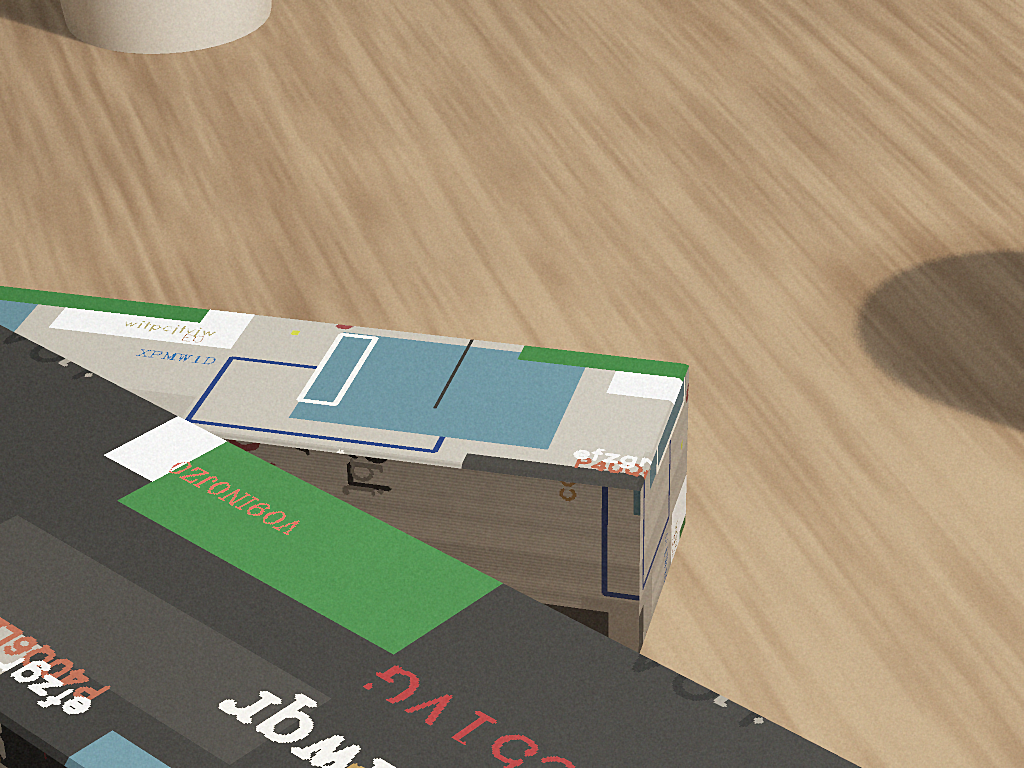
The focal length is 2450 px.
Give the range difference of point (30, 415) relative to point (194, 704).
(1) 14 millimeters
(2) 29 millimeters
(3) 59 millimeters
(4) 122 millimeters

3

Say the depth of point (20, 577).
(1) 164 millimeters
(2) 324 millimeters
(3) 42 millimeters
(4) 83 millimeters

2

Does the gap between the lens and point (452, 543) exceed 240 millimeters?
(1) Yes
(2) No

1

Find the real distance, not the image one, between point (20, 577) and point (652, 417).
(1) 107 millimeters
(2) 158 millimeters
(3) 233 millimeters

2

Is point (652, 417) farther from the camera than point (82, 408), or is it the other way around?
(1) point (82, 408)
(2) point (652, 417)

2

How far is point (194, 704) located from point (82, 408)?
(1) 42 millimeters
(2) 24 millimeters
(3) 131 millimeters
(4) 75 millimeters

4

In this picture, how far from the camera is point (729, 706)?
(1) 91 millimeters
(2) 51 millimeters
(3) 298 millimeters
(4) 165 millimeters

3

